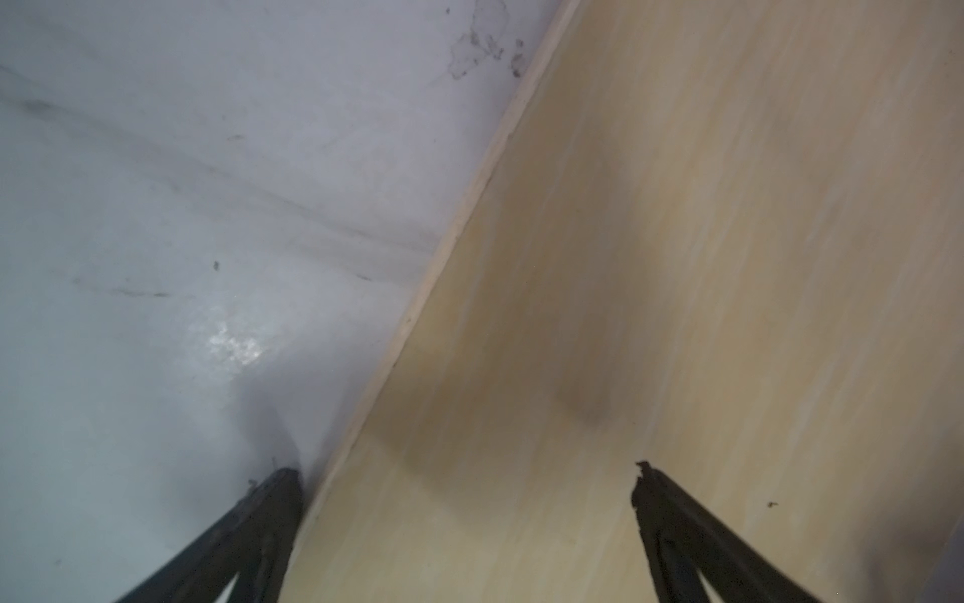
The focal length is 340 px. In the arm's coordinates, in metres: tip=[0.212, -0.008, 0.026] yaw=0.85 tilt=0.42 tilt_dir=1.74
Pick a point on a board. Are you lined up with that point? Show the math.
Board: at (691, 298)
Going straight down, the gripper lands at: (468, 469)
Gap right in the picture ~ 0.077 m
Gap up in the picture ~ 0.046 m
Picture right, in the arm's axes = (cos(yaw), sin(yaw)) = (cos(0.85), sin(0.85)) = (0.660, 0.751)
Picture up, in the arm's axes = (-sin(yaw), cos(yaw)) = (-0.751, 0.660)
Move = gap right * picture right + gap up * picture up = 0.077 * (0.660, 0.751) + 0.046 * (-0.751, 0.660) = (0.016, 0.088) m
Goal = tip + move = (0.212, -0.008) + (0.016, 0.088) = (0.228, 0.080) m
Distance to move = sqrt(0.016**2 + 0.088**2) = 0.089 m
Lined up (within 0.02 m)? 0.089 >= 0.02, so no
